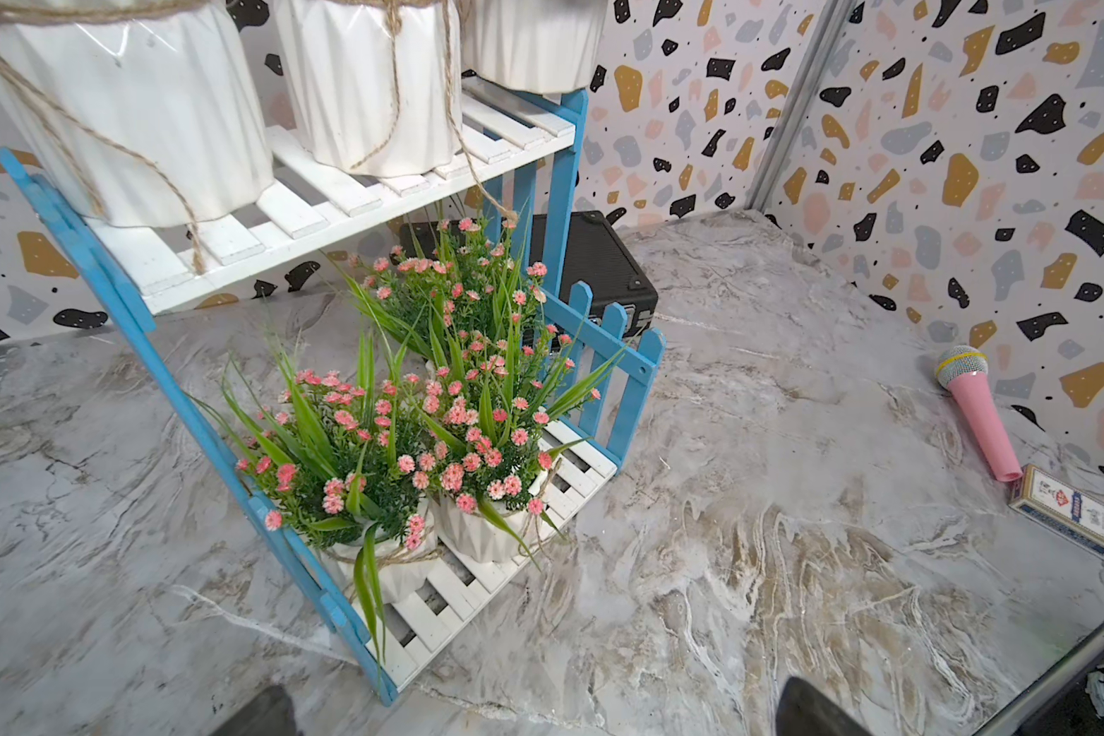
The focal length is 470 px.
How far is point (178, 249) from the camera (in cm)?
20.0
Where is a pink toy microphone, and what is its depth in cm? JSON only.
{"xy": [960, 371], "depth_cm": 60.5}
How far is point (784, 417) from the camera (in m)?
0.569
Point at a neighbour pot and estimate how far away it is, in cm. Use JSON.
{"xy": [531, 38], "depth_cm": 26.0}
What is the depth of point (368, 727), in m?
0.341
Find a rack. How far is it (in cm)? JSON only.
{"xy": [522, 129], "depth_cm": 31.1}
